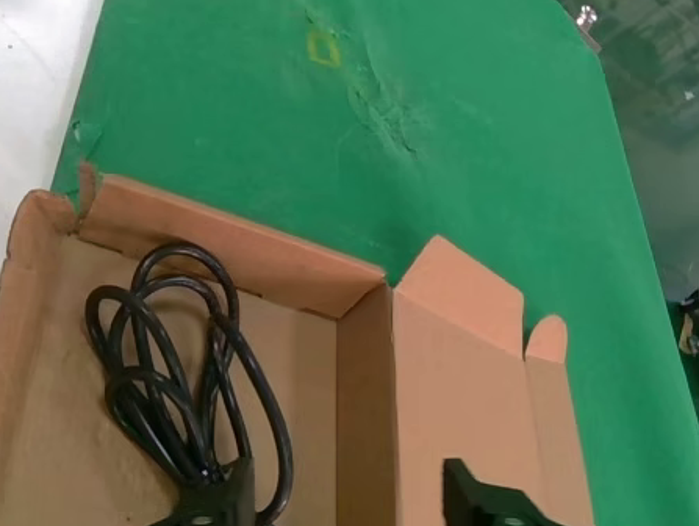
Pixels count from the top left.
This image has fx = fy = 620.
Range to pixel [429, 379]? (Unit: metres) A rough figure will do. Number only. 0.38
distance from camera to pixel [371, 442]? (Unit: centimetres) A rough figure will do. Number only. 35
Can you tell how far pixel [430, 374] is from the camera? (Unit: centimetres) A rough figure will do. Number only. 38
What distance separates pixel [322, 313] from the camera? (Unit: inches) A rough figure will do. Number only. 16
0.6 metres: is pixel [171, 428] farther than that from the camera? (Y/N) N
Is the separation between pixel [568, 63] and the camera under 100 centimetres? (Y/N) Y
